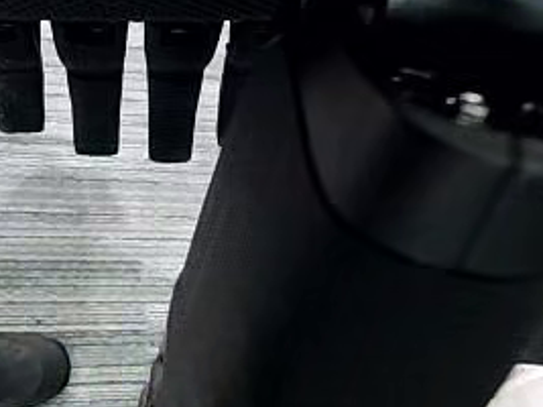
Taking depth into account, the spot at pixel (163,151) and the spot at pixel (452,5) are 12.2 cm apart.
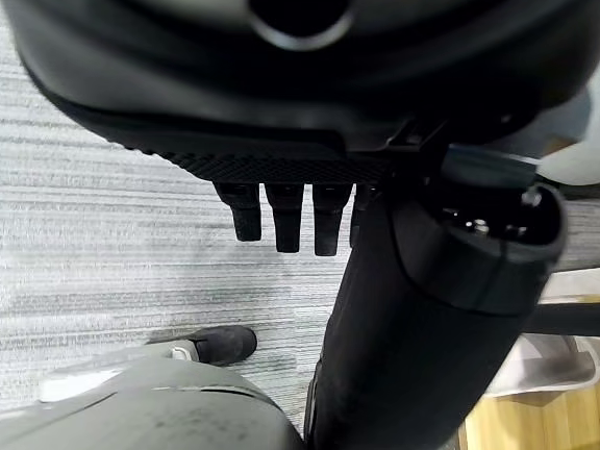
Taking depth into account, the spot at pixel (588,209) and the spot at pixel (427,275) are 99.8 cm apart.
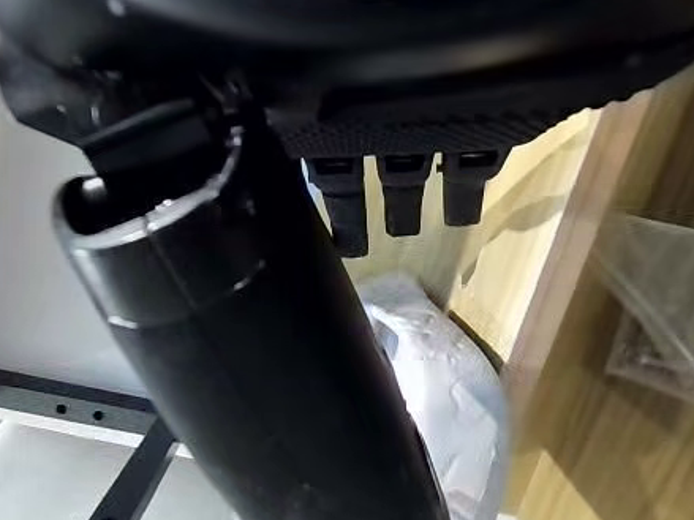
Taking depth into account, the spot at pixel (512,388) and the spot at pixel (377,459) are 10.6 cm apart.
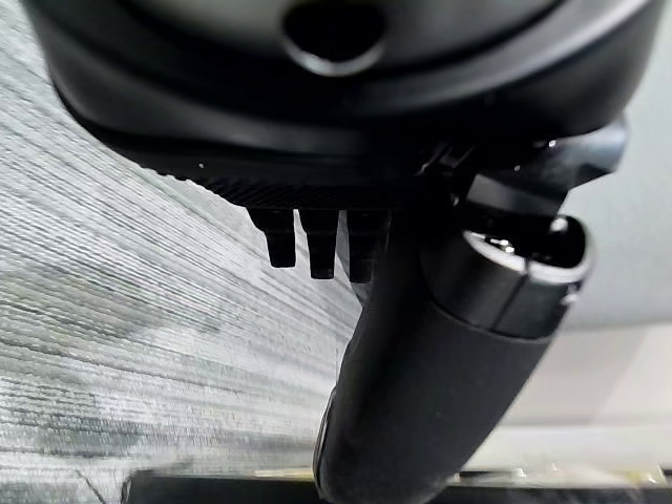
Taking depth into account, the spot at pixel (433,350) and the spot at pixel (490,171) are 3.9 cm apart.
